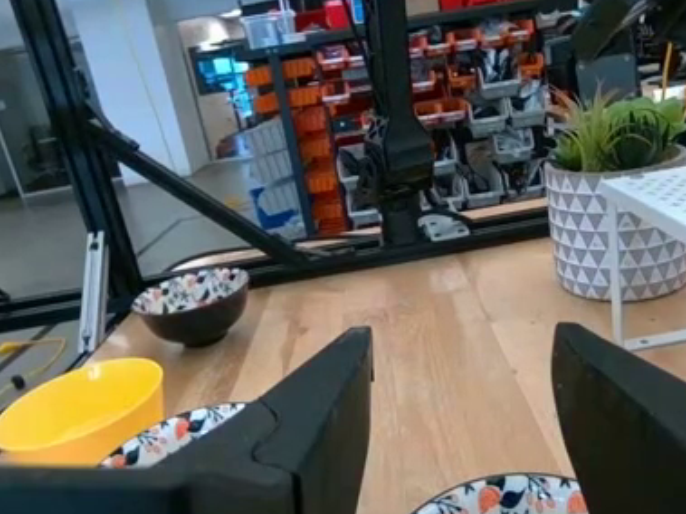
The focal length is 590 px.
Query: Guess how far pixel (525,102) is from the lens. Measure in m.
Result: 2.23 meters
Query: depth from camera for pixel (504,147)
Measure in m.
Result: 2.26 meters
Query: Which one is farther, camera-wise: pixel (681,476) or pixel (60,192)?
Result: Pixel (60,192)
Query: So is pixel (203,274) further from the camera than 1.1 meters, would you say? Reply YES or NO.
Result: NO
Query: How far away from the viewer does pixel (22,252) sit? Measure in m.
Result: 3.63 meters
